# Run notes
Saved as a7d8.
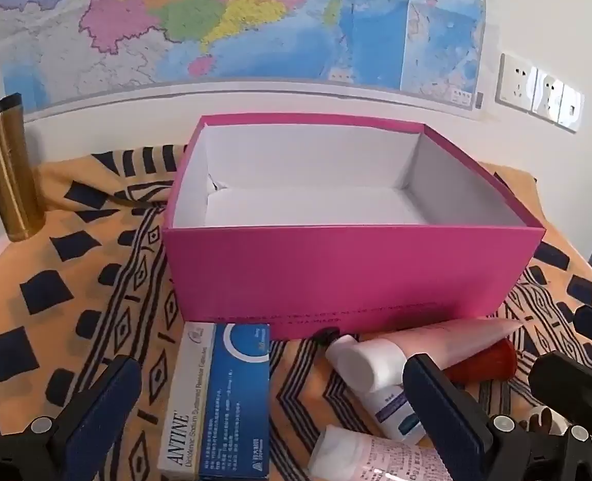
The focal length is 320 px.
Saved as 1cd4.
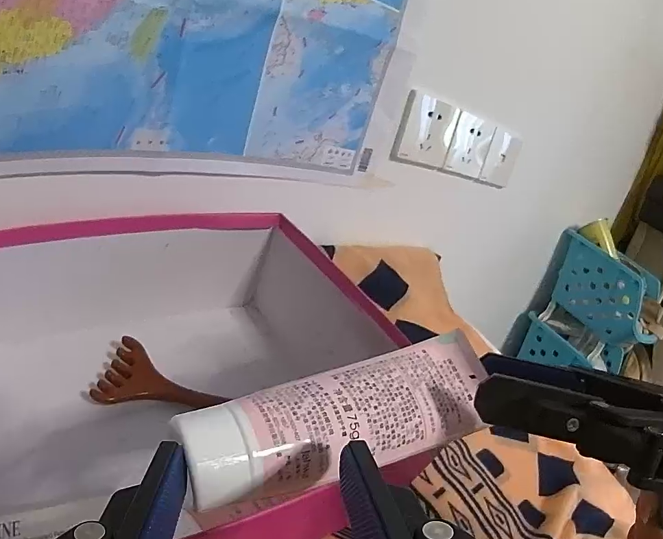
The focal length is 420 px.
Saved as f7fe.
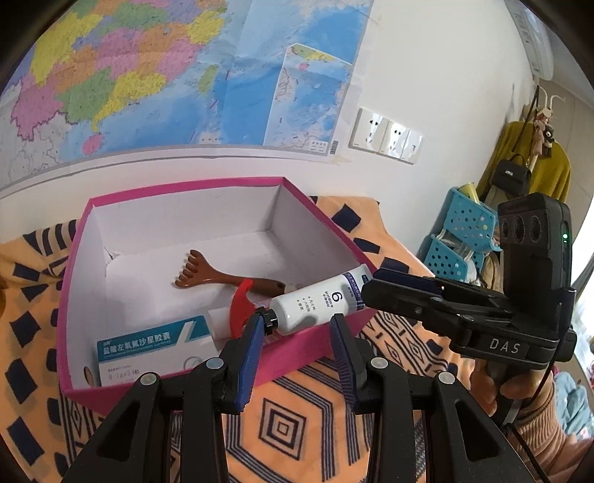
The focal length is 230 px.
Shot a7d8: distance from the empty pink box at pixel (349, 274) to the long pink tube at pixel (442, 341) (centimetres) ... 7.6
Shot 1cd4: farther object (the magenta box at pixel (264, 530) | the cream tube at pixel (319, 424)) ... magenta box
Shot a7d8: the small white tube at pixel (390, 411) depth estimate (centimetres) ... 17.8
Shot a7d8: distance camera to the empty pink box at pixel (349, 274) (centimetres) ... 19.9
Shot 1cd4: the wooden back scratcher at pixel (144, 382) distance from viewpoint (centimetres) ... 28.2
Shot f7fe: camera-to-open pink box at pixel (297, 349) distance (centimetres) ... 17.6
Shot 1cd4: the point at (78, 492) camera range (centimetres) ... 19.8
